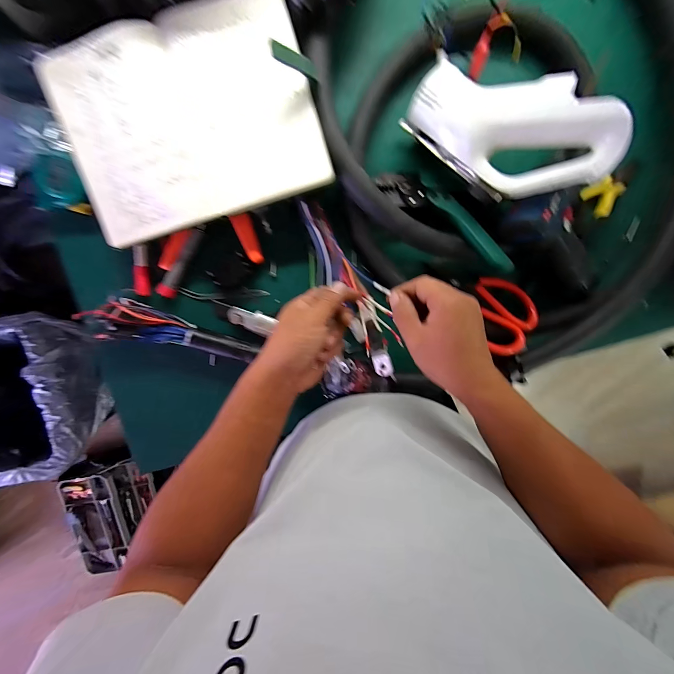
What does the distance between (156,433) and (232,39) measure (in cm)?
54.3

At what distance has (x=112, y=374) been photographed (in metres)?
0.438

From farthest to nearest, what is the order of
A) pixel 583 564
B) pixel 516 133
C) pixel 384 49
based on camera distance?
pixel 384 49
pixel 516 133
pixel 583 564

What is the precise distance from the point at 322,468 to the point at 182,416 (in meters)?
0.358

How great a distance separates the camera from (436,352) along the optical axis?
0.271 meters

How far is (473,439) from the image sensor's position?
35.5 cm

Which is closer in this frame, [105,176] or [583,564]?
[583,564]

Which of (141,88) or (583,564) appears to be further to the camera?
(141,88)

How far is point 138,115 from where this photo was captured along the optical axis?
1.156 ft

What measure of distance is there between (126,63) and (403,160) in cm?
34.7

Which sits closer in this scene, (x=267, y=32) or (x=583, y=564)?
(x=583, y=564)

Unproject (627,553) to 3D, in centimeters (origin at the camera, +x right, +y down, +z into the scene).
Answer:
(23.4, 17.4, 24.9)

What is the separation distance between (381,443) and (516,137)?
35.5 centimetres

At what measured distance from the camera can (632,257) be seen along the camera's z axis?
1.493 ft

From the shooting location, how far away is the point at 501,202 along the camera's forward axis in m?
0.387

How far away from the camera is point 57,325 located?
0.708 metres

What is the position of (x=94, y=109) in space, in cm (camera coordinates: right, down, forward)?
(-27.5, -25.8, 35.0)

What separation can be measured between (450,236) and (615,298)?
248 mm

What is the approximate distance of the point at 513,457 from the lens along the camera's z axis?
281 millimetres

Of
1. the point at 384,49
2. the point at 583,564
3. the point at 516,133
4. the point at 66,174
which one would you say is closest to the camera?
the point at 583,564

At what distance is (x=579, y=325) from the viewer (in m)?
0.436

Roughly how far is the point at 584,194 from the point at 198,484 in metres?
0.635

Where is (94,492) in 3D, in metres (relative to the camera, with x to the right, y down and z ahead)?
(-0.870, 0.560, 1.109)
